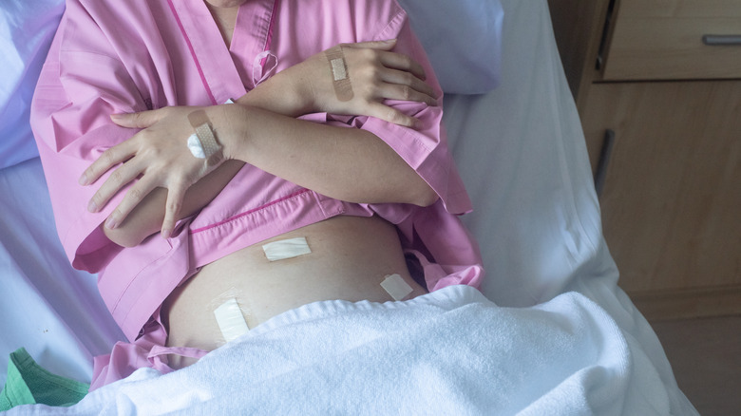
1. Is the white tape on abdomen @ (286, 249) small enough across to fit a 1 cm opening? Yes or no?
No.
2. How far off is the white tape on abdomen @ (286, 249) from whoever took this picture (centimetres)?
Roughly 115.1 cm.
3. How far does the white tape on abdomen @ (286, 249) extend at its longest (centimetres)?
Roughly 5.0 cm.
